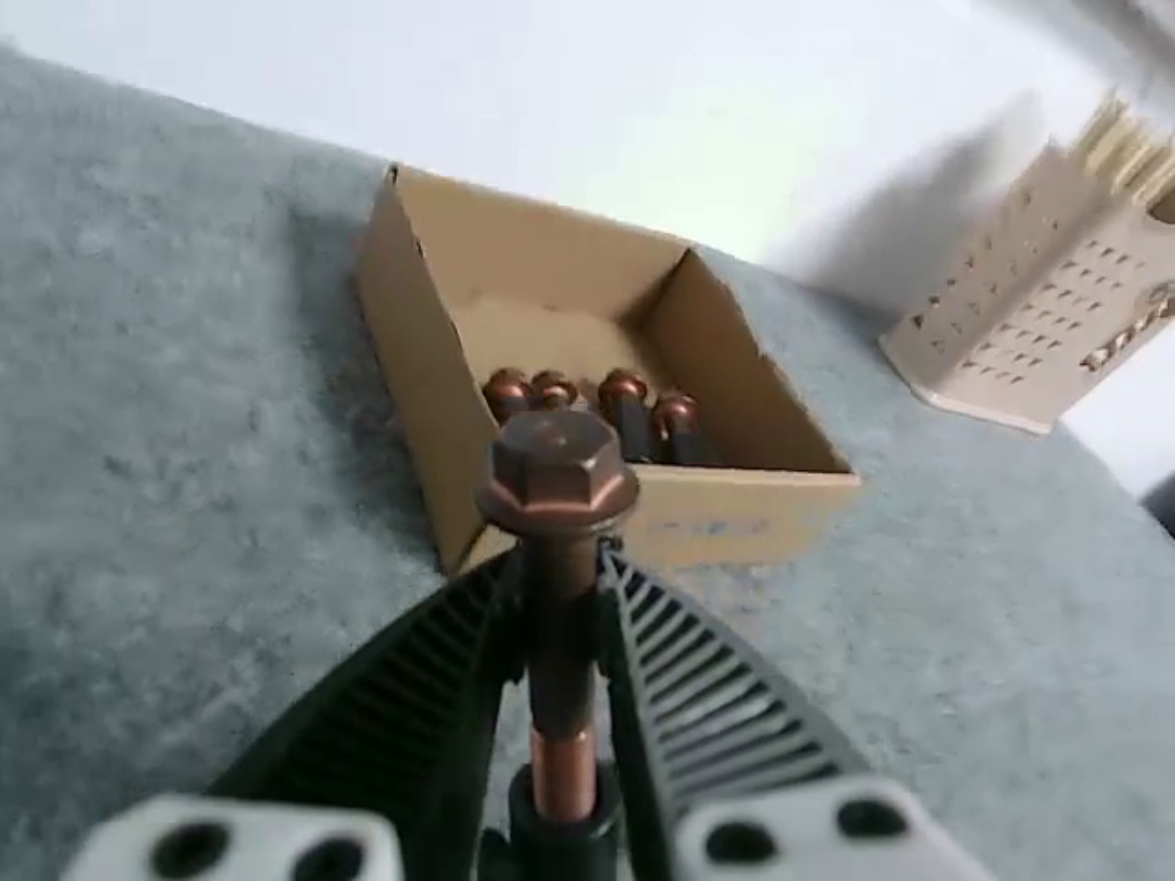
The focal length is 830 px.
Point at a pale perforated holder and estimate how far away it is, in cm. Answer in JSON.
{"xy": [1058, 289], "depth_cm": 48.3}
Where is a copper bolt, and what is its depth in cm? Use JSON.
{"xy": [557, 393], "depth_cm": 33.0}
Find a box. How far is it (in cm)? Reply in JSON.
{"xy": [480, 279], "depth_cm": 35.6}
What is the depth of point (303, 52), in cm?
36.5
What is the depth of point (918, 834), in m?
0.073
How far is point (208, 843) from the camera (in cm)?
7.3
